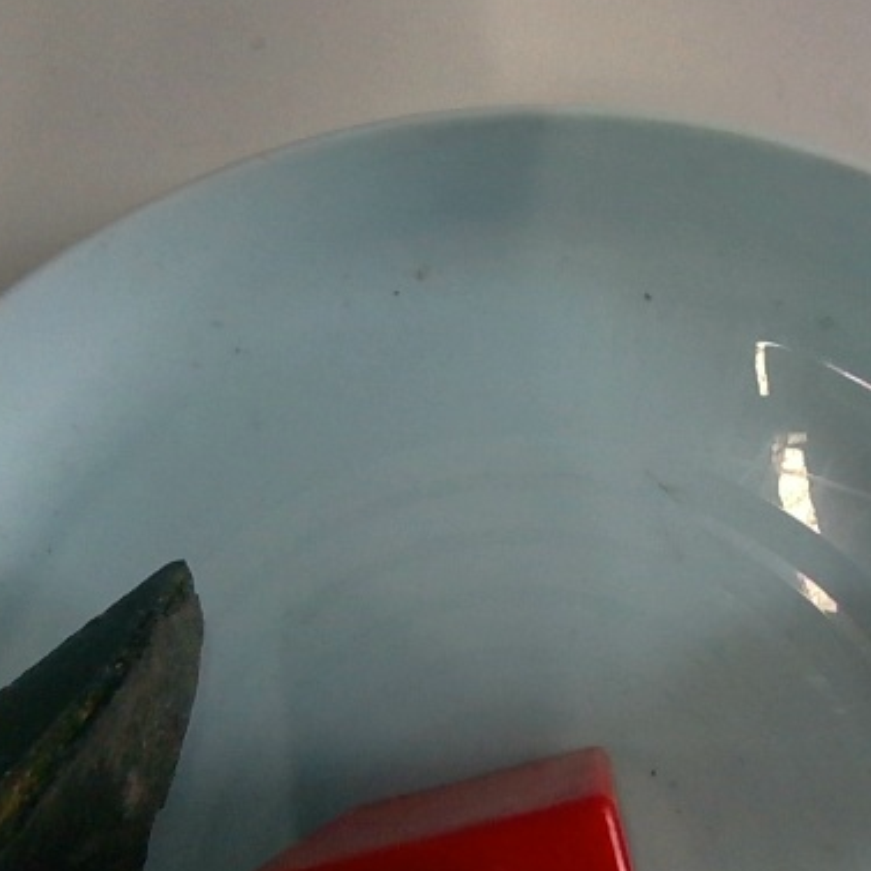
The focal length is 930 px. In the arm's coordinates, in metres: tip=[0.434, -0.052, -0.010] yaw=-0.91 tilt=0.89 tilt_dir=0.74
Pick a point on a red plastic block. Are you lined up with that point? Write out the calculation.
Red plastic block: at (440, 853)
Going straight down, the gripper lands at: (581, 607)
Error right in the image ~ -0.011 m
Error up in the image ~ -0.024 m
Image right, in the arm's axes = (cos(yaw), sin(yaw)) = (cos(-0.91), sin(-0.91)) = (0.614, -0.790)
Image up, in the arm's axes = (-sin(yaw), cos(yaw)) = (0.790, 0.614)
Move = error right * image right + error up * image up = -0.011 * (0.614, -0.790) + (-0.024) * (0.790, 0.614) = (-0.026, -0.006) m
New position = tip + move = (0.434, -0.052) + (-0.026, -0.006) = (0.408, -0.058) m
Distance to move = sqrt((-0.026)**2 + (-0.006)**2) = 0.027 m
Lined up (within 0.02 m)? 0.027 >= 0.02, so no
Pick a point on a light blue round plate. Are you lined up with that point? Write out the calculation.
Light blue round plate: at (507, 326)
Going straight down, the gripper lands at: (581, 607)
Error right in the image ~ -0.009 m
Error up in the image ~ 0.035 m
Image right, in the arm's axes = (cos(yaw), sin(yaw)) = (cos(-0.91), sin(-0.91)) = (0.614, -0.790)
Image up, in the arm's axes = (-sin(yaw), cos(yaw)) = (0.790, 0.614)
Move = error right * image right + error up * image up = -0.009 * (0.614, -0.790) + 0.035 * (0.790, 0.614) = (0.022, 0.029) m
New position = tip + move = (0.434, -0.052) + (0.022, 0.029) = (0.456, -0.023) m
Distance to move = sqrt(0.022**2 + 0.029**2) = 0.036 m
Lined up (within 0.02 m)? 0.036 >= 0.02, so no
